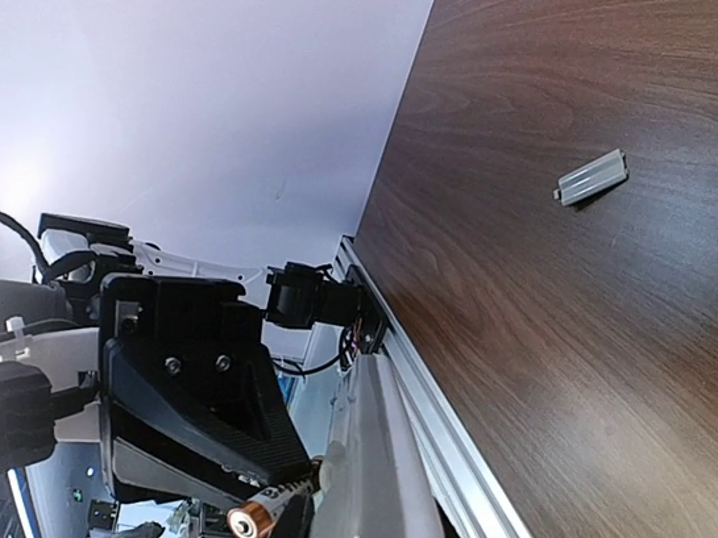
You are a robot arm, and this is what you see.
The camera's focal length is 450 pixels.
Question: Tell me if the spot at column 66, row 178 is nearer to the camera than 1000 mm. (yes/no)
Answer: yes

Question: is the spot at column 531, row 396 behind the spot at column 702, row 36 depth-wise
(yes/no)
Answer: yes

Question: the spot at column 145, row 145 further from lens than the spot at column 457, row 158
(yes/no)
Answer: yes

